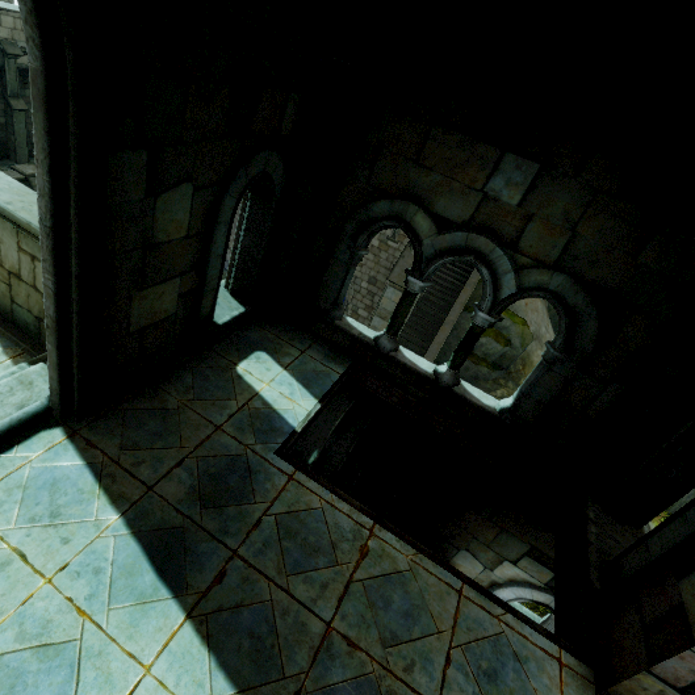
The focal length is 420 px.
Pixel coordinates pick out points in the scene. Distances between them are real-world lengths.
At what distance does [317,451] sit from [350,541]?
125 cm

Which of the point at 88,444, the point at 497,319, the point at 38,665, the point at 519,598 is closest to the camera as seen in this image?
the point at 38,665

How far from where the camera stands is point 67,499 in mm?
3410

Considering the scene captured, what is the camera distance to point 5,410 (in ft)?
12.1

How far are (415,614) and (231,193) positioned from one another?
4.26 metres

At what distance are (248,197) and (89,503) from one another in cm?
368

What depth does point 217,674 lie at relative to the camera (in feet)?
9.64

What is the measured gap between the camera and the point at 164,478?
12.6 feet

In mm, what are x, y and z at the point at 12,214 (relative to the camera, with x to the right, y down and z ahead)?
(-3440, -1368, 4067)

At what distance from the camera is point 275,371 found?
5.51 meters

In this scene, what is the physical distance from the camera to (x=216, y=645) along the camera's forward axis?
3057 millimetres

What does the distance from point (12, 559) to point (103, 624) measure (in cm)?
83

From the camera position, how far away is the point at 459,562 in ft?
23.6

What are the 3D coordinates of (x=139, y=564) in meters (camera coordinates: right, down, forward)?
(-1.61, 1.67, 3.26)

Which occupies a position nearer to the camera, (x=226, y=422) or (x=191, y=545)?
(x=191, y=545)

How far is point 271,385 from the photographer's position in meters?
5.28

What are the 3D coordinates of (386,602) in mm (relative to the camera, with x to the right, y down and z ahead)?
(329, 2165, 3740)

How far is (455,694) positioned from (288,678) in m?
1.31

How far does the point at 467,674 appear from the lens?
3.54 meters

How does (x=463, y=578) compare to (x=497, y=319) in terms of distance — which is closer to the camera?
(x=463, y=578)

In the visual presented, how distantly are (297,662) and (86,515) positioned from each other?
6.54ft

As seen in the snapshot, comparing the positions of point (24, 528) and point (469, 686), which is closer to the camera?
point (24, 528)

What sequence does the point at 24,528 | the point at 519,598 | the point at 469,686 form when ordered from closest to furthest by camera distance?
the point at 24,528 → the point at 469,686 → the point at 519,598
